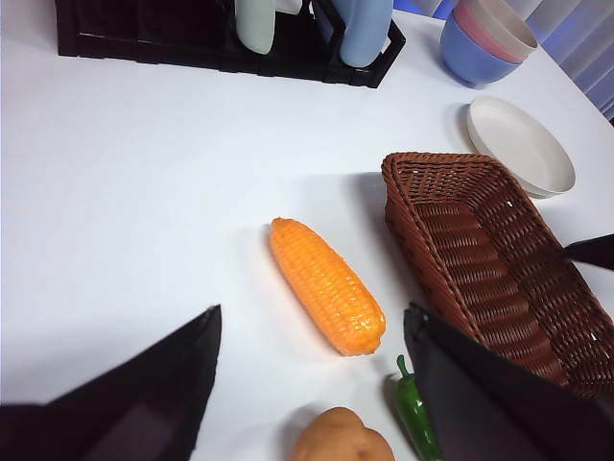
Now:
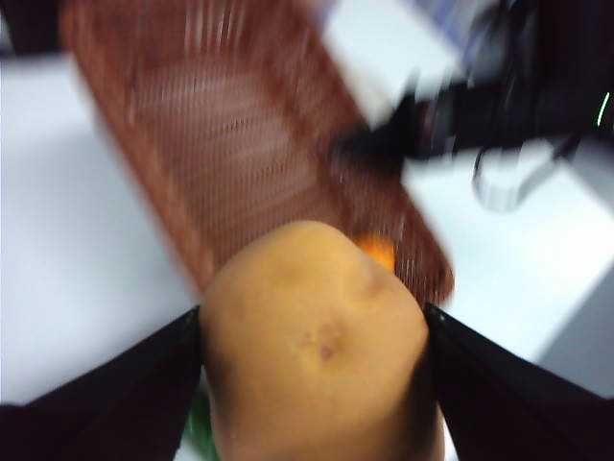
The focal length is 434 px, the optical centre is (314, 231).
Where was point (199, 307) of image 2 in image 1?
on the gripper
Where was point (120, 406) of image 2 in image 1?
on the gripper
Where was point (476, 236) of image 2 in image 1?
out of view
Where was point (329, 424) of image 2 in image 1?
out of view
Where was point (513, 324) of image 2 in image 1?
out of view
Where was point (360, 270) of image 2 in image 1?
moved
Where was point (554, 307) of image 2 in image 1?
out of view
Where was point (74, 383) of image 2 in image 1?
on the gripper
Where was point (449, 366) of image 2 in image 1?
on the gripper
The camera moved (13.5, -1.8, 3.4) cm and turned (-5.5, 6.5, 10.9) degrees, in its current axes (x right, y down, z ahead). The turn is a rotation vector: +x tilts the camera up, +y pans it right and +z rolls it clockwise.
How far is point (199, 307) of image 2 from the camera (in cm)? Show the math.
Match in image 1: it moves with the camera, so can't triangulate
Estimated depth ≈ 12.7 cm
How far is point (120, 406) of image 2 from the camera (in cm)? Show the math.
Match in image 1: it moves with the camera, so can't triangulate
Estimated depth ≈ 8.3 cm
